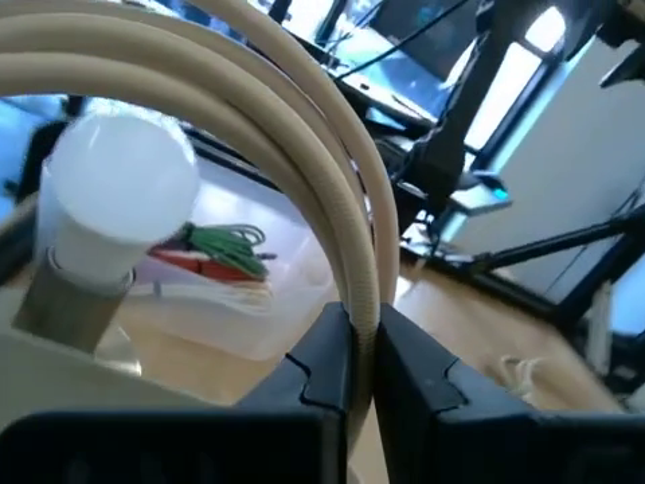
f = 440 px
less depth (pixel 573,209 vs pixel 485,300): pixel 485,300
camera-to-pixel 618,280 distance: 71.6 cm
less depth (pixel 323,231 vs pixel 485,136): pixel 323,231
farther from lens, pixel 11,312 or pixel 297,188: pixel 11,312
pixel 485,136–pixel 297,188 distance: 385.7 cm
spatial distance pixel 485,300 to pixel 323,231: 67.0 cm
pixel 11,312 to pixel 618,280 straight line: 81.7 cm
